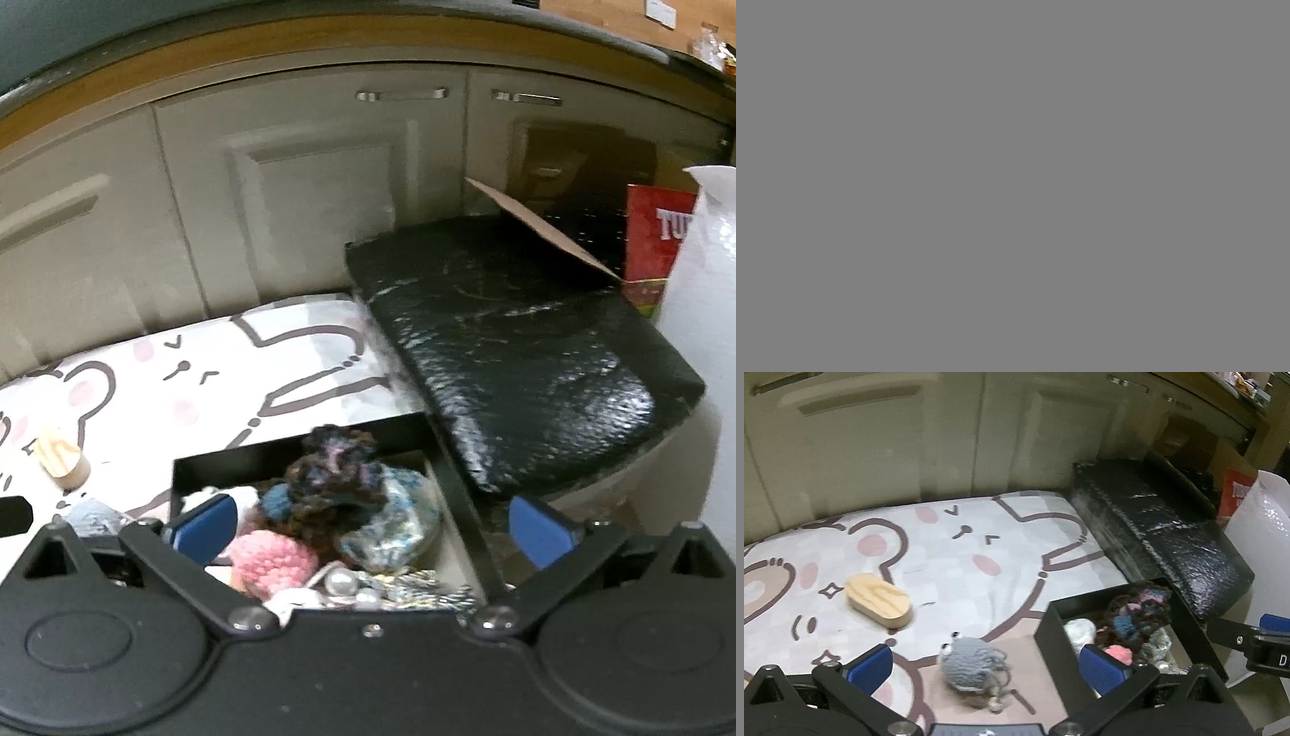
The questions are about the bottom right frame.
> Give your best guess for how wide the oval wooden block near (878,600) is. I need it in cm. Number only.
4.8
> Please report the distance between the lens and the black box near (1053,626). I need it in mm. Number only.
280
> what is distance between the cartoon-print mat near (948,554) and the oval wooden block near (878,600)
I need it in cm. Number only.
12.9
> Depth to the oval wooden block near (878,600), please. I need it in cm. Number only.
31.4
